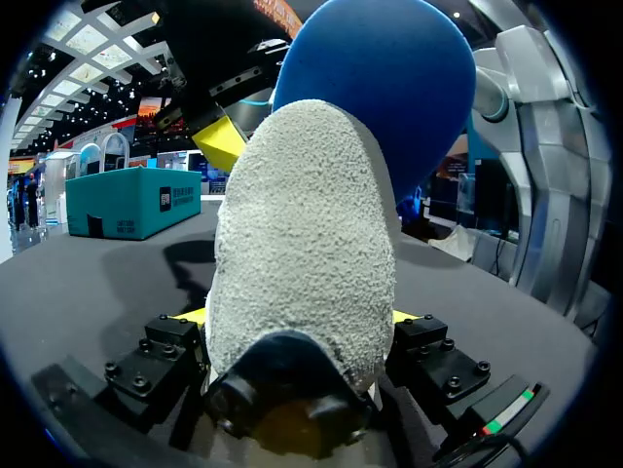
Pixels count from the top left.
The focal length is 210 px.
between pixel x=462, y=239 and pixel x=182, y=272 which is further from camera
pixel x=462, y=239
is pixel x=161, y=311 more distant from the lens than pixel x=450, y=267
no
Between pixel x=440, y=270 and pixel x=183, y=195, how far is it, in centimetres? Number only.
61.0
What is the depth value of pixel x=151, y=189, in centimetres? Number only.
32.7
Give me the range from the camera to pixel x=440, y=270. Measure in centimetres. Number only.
26.4
